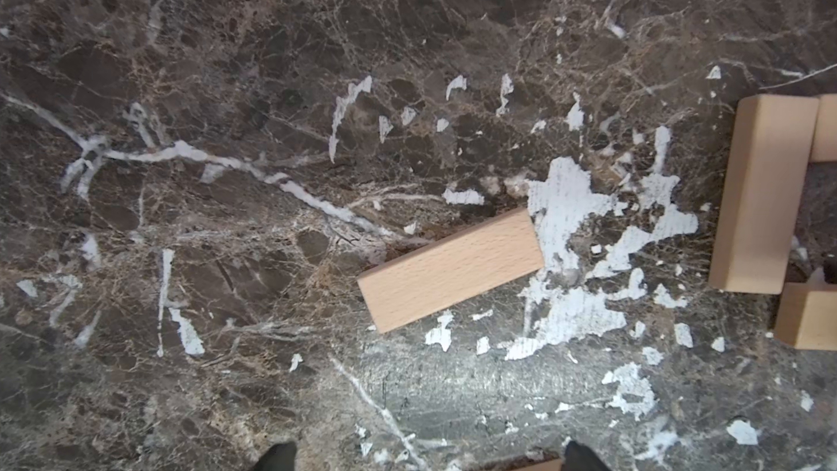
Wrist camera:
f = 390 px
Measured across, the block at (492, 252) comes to 3 centimetres.
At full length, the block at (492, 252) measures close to 9 centimetres.
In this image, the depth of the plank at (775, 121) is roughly 18 centimetres.
